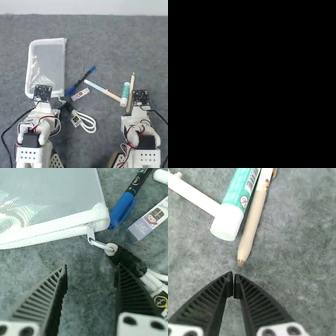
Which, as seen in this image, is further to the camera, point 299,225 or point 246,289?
point 299,225

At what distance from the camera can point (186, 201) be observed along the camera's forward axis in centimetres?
14.1

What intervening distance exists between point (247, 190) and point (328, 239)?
0.268ft

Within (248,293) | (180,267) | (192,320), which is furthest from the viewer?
(180,267)

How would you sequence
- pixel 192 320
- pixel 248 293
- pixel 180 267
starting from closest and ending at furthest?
1. pixel 192 320
2. pixel 248 293
3. pixel 180 267

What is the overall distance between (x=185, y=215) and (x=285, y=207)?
0.295ft

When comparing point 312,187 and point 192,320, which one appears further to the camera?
point 312,187

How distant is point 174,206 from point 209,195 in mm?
33

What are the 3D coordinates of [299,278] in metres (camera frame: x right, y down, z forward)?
(0.041, 0.022, 0.137)

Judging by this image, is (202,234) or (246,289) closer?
(246,289)

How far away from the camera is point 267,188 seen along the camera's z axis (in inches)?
5.58

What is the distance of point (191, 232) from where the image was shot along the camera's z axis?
0.453 ft

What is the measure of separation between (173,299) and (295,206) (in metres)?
0.134

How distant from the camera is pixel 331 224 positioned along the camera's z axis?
143 millimetres

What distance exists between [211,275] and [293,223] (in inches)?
3.37

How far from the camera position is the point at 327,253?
0.141 metres

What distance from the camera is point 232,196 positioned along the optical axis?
121mm

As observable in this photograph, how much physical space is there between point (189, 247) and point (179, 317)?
0.230ft

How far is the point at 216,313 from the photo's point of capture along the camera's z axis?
8.8cm

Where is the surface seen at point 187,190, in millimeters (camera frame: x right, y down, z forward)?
(-56, -54, 136)

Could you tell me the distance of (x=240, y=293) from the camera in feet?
0.362

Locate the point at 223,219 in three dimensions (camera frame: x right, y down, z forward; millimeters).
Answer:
(-21, -23, 115)

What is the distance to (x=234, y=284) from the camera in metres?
0.123
